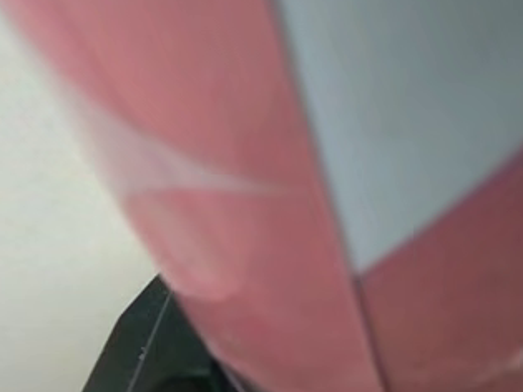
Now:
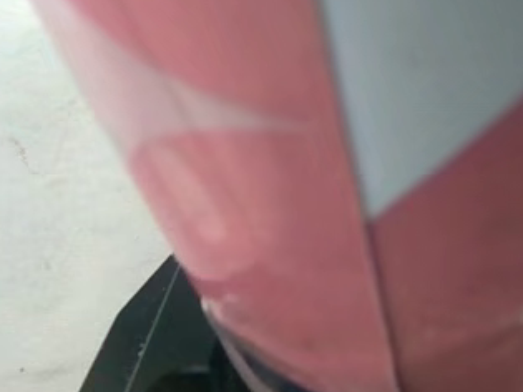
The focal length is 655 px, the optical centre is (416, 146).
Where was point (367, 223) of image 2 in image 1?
moved
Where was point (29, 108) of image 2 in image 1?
out of view
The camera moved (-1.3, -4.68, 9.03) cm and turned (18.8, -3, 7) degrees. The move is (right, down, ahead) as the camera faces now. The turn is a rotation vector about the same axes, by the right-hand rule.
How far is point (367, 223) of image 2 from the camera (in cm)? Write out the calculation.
Match in image 1: it moved, so can't triangulate
Depth ~ 5.1 cm
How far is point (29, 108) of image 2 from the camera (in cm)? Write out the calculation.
Match in image 1: out of view, so can't triangulate
Depth ~ 15.7 cm
